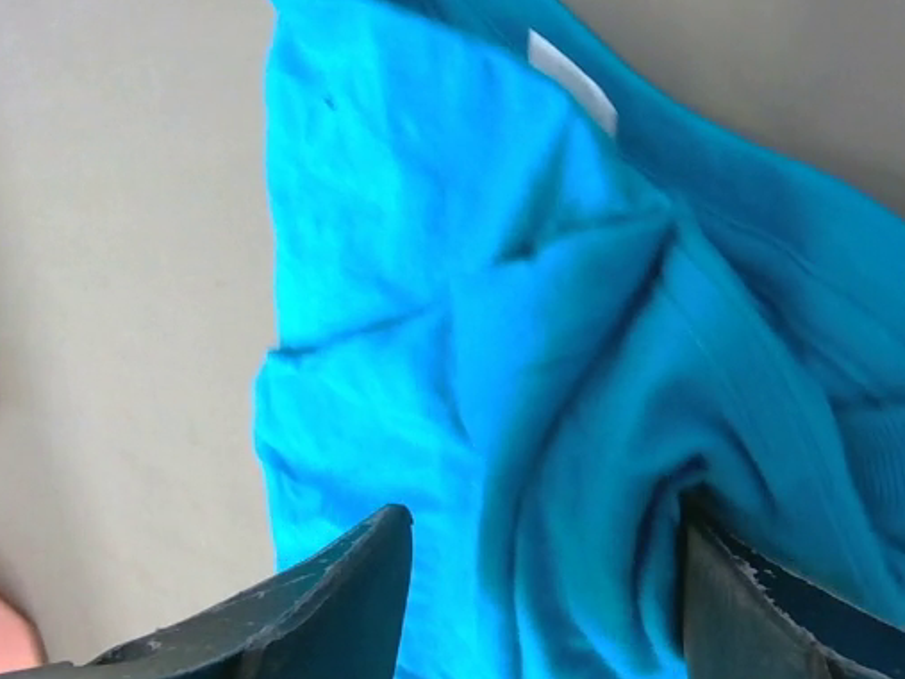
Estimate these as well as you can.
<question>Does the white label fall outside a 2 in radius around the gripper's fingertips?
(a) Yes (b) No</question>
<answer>a</answer>
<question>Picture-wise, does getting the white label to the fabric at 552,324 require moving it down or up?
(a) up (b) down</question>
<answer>b</answer>
